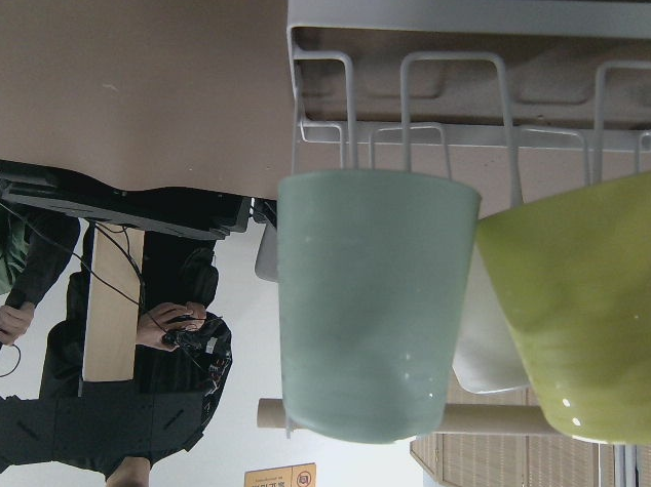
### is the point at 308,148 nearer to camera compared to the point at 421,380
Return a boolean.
False

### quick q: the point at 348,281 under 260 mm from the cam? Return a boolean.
True

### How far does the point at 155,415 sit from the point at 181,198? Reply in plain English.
Taking depth into account, the point at 181,198 and the point at 155,415 are 669 mm apart.

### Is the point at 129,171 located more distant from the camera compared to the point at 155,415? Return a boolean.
False

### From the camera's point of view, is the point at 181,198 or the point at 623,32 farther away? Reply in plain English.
Of the point at 623,32 and the point at 181,198, the one with the larger depth is the point at 181,198.

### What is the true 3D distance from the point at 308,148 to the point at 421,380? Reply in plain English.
distance from the point at 308,148 to the point at 421,380 is roughly 257 mm

